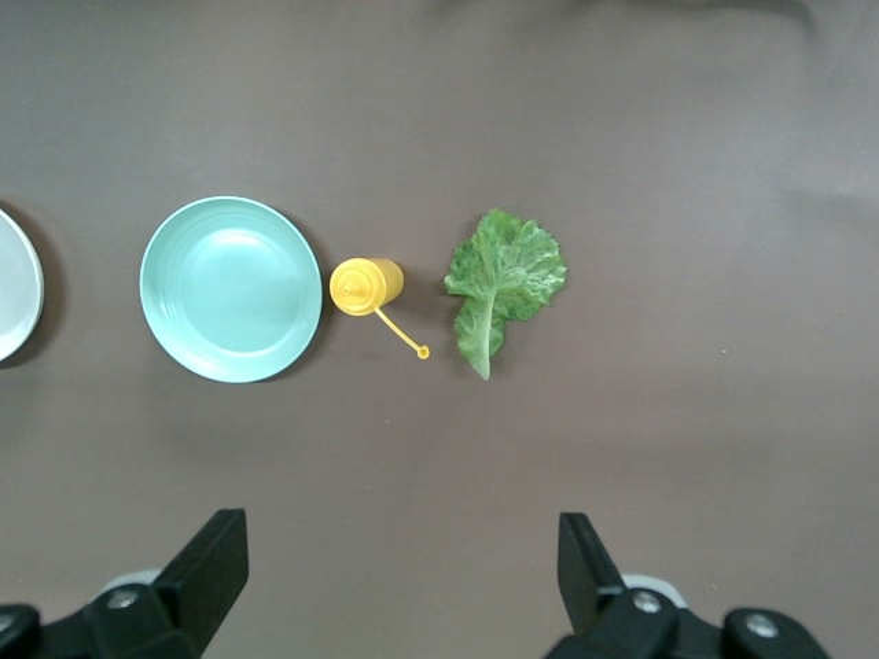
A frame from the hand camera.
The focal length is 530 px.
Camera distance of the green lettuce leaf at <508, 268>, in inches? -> ~21.8 in
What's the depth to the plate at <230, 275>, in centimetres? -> ~58.2 cm
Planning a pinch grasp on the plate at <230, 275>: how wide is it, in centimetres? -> ~19.5 cm
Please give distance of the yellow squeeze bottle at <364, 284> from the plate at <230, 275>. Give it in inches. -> ~9.0 in
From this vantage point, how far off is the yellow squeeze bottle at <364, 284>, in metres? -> ~0.431 m
